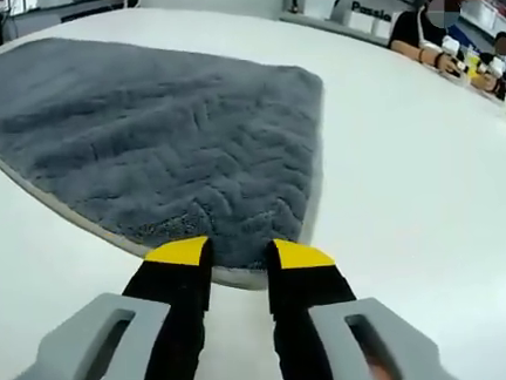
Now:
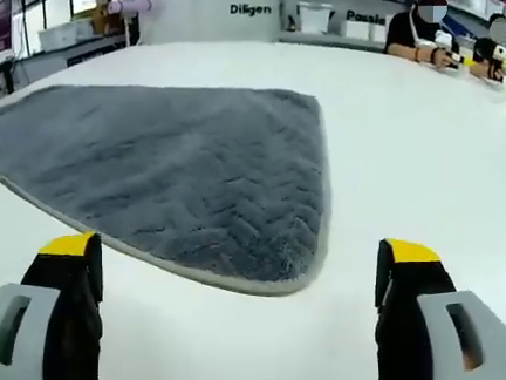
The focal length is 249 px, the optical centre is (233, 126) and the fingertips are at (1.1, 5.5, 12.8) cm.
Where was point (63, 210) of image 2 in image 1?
[16, 167]
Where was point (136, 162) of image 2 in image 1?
[107, 120]
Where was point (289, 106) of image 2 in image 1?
[288, 80]
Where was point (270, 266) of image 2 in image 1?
[239, 251]
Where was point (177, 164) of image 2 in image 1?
[151, 126]
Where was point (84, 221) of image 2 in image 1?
[34, 180]
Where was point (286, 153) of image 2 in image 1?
[276, 127]
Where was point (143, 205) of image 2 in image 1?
[99, 168]
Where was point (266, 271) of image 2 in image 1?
[234, 257]
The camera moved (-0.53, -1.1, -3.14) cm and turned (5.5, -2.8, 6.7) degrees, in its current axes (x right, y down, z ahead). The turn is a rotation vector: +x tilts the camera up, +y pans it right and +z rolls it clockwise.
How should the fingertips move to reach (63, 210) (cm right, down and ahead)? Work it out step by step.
Match in image 1: (16, 167)
Lens distortion: too large to triangulate
Depth by eye ~ 17.9 cm
Right of the camera ~ -15.6 cm
Down from the camera ~ 7.6 cm
From the fingertips = (right, down, depth) - fingertips = (-15.6, 7.6, 17.9) - (1.1, 5.5, 12.8) = (-16.7, 2.1, 5.1) cm
Between the fingers? no
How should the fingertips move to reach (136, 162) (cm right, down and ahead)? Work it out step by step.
Match in image 1: (107, 120)
Lens distortion: too large to triangulate
Depth by eye ~ 24.8 cm
Right of the camera ~ -10.3 cm
Down from the camera ~ 3.8 cm
From the fingertips = (right, down, depth) - fingertips = (-10.3, 3.8, 24.8) - (1.1, 5.5, 12.8) = (-11.4, -1.7, 12.0) cm
Between the fingers? no
